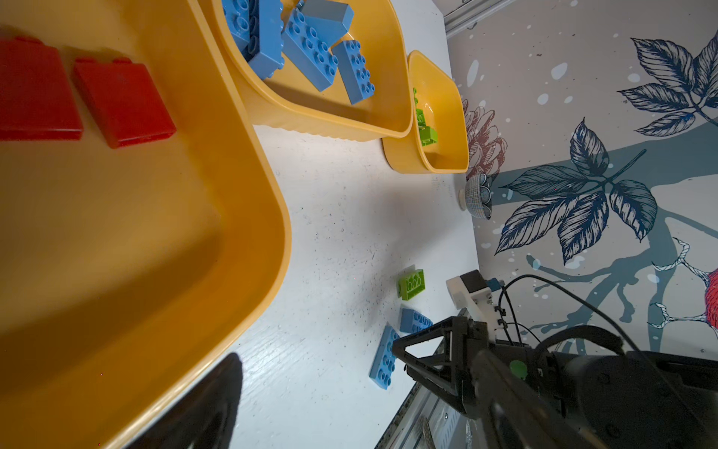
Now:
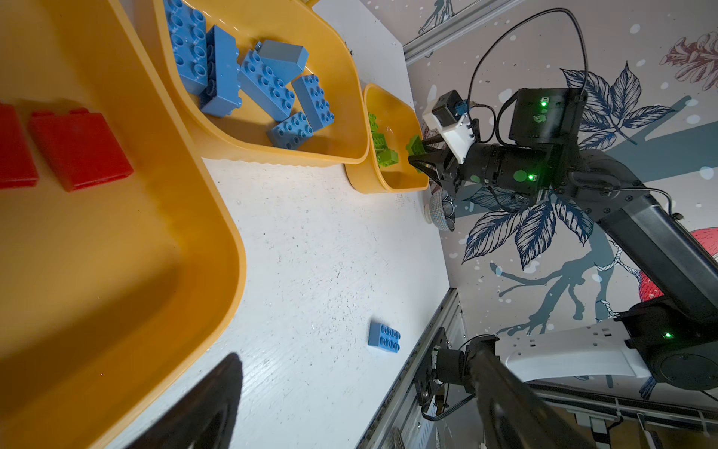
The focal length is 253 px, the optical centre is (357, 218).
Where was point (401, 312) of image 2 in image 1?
[432, 300]
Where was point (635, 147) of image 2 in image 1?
[716, 130]
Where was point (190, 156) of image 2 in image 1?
[236, 113]
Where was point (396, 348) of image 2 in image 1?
hidden
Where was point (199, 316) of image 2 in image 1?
[243, 288]
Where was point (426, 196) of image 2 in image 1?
[460, 181]
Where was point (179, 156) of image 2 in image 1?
[224, 113]
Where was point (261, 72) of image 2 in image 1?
[305, 34]
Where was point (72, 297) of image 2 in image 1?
[118, 259]
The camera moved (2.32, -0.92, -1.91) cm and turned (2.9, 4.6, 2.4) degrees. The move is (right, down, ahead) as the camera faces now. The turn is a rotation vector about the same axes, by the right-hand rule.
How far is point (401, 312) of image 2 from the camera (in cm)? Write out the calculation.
Same point in image 1: (432, 300)
Lens distortion: small
Corrected for the turn = (432, 300) rotated by (-2.9, -4.6, -2.4) degrees = (415, 310)
Disparity in x = 415 - 401 = 14 px
Pixels from centre = 415 - 357 = 58 px
Depth = (focal length * move right - pixels from centre * move ahead) / disparity = (253 * 2.32 - 58 * (-1.91)) / 14 = (586.96 - (-110.78)) / 14 = 697.74 / 14 = 49.8 cm
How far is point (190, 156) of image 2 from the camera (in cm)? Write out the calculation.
Same point in image 1: (236, 113)
Lens distortion: small
Corrected for the turn = (236, 113) rotated by (-2.9, -4.6, -2.4) degrees = (208, 129)
Disparity in y = 129 - 156 = -27 px
Pixels from centre = 129 - 218 = -89 px
Depth = (focal length * move down - pixels from centre * move ahead) / disparity = (253 * (-0.92) - (-89) * (-1.91)) / (-27) = (-232.76 - 169.99) / (-27) = -402.75 / (-27) = 14.9 cm
